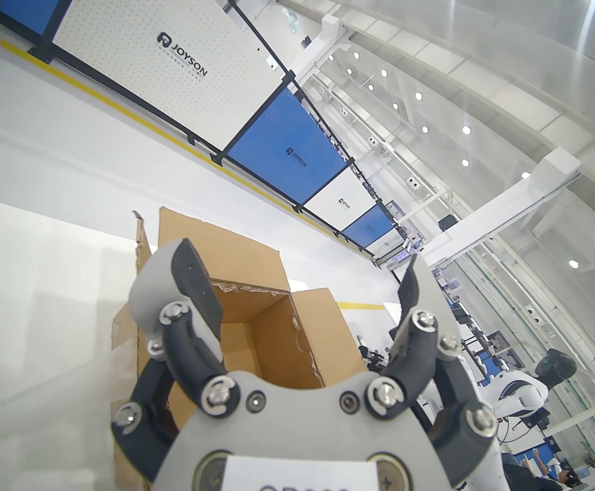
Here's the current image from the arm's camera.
The high white ceiling at (464, 60) — depth? Use a full sentence.
Answer:
Along the camera's viewing axis, the high white ceiling at (464, 60) is 6.17 m out.
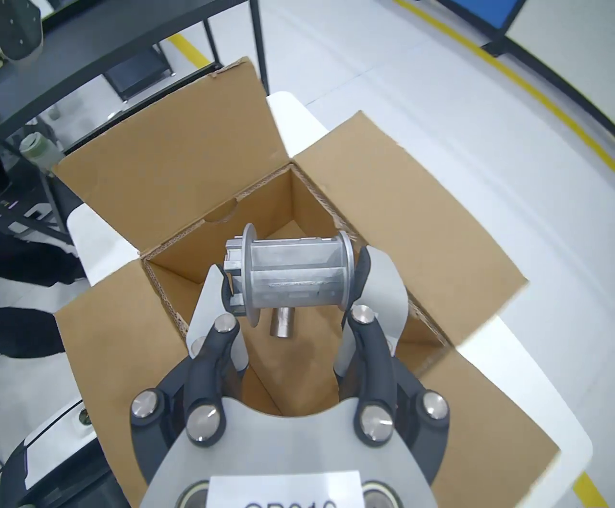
The grey metal spool at (297, 281) — depth? Use a full sentence.
Answer:
Along the camera's viewing axis, the grey metal spool at (297, 281) is 0.11 m out.
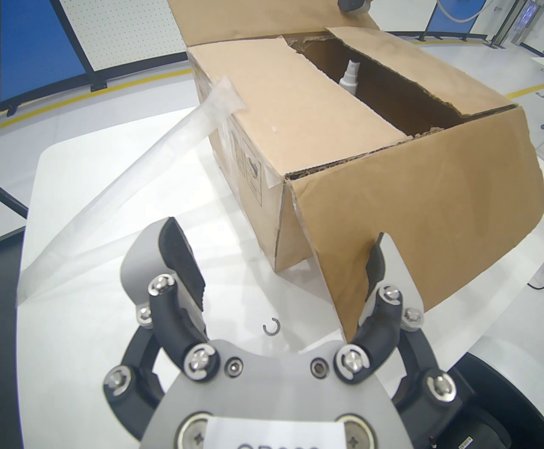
Point (193, 217) — depth? Use a full sentence.
Answer:
Along the camera's viewing axis, point (193, 217) is 0.29 m out.
